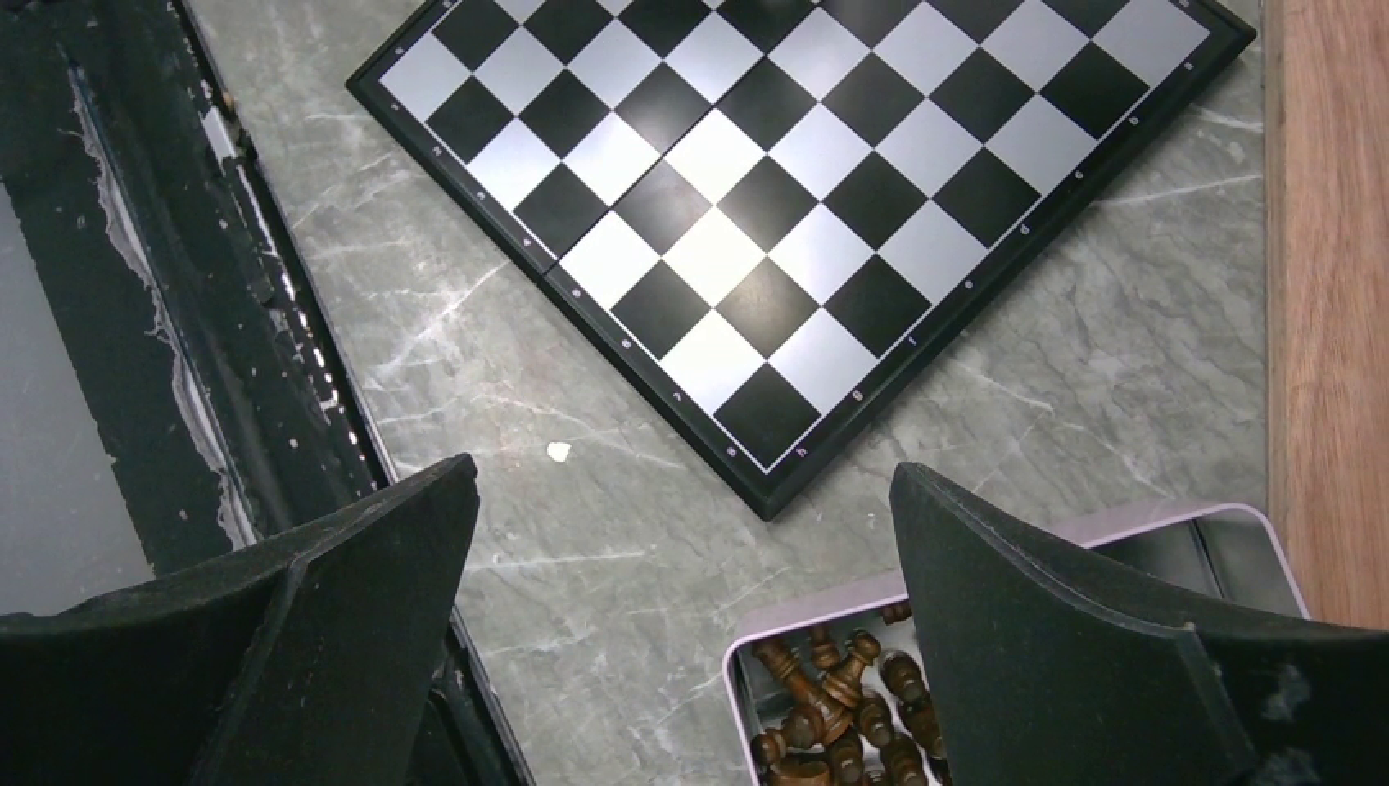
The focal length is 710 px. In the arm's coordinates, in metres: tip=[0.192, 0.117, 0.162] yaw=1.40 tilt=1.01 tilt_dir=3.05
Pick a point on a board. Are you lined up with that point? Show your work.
Board: at (769, 176)
Going straight down, the gripper lands at: (739, 482)
Error right in the picture ≈ 0.013 m
Error up in the picture ≈ 0.129 m
Picture right, in the arm's axes = (cos(yaw), sin(yaw)) = (cos(1.40), sin(1.40)) = (0.170, 0.985)
Picture up, in the arm's axes = (-sin(yaw), cos(yaw)) = (-0.985, 0.170)
Move = error right × picture right + error up × picture up = 0.013 × (0.170, 0.985) + 0.129 × (-0.985, 0.170) = (-0.125, 0.035) m
New position = tip + move = (0.192, 0.117) + (-0.125, 0.035) = (0.067, 0.152) m
Distance to move = √((-0.125)² + 0.035²) = 0.130 m
Lined up (within 0.02 m)? 0.130 ≥ 0.02, so no
